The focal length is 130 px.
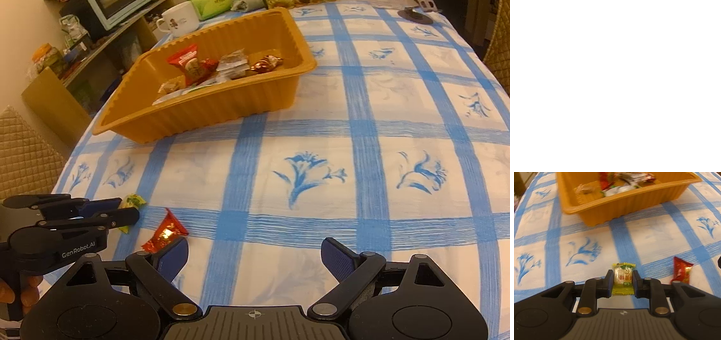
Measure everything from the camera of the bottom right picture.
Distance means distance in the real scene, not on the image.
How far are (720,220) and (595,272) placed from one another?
290 mm

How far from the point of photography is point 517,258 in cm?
19.7

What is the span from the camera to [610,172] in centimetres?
24.9

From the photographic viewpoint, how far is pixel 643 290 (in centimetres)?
9.5

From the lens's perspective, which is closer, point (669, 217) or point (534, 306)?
point (534, 306)

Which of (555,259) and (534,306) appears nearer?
(534,306)

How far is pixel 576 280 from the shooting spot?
0.178 meters

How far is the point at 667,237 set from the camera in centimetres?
20.7

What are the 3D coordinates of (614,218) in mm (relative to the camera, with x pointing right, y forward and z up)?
(-5, 231, 67)

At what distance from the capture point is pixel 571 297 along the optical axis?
0.280ft

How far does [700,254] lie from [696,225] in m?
0.068

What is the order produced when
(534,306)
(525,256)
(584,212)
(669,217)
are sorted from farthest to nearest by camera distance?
(669,217)
(525,256)
(584,212)
(534,306)

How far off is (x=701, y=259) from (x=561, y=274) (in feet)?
0.725

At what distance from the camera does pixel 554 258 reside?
7.71 inches

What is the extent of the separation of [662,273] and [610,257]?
0.079m

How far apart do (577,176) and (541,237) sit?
0.181 m

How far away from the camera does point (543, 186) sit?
32.3 cm

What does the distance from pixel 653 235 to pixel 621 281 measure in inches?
4.15

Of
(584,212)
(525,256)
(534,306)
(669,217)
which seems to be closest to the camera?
(534,306)

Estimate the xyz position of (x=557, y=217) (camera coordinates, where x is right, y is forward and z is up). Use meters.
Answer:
(-0.124, 0.242, 0.075)

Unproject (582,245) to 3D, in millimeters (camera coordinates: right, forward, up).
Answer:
(-56, 206, 17)

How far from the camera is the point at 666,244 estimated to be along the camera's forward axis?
0.660 ft

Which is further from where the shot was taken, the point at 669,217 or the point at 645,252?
the point at 669,217
